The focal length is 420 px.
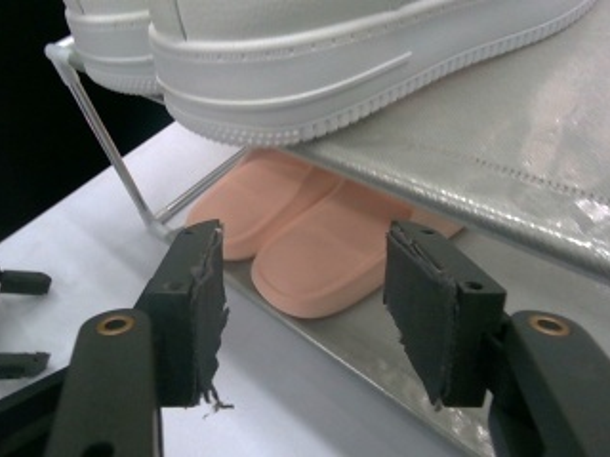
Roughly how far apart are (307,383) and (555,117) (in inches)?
8.59

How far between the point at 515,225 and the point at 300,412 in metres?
0.21

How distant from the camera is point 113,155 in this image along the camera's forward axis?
1.140 ft

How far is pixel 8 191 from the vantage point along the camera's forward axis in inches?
44.38

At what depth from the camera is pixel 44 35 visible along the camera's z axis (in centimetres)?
102.5

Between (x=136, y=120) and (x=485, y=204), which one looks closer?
(x=485, y=204)

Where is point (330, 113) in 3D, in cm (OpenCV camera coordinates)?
(0.9, -4.1, 14.9)

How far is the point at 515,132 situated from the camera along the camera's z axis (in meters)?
0.16

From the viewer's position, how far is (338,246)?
1.066 ft

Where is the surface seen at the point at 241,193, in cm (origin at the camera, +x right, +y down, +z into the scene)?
(-6.0, -3.3, 38.1)

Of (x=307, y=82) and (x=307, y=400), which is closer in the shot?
(x=307, y=82)

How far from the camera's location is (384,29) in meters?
0.14

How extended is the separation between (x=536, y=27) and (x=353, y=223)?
18.3 cm

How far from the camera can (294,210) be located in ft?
1.22

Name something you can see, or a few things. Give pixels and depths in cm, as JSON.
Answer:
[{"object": "slippers", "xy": [315, 237], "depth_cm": 33.3}, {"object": "sneakers", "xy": [325, 48], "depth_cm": 13.4}]

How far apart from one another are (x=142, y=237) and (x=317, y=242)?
0.19 m

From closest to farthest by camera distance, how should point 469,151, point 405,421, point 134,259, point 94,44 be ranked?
point 469,151
point 94,44
point 405,421
point 134,259

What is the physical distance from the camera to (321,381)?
0.951ft
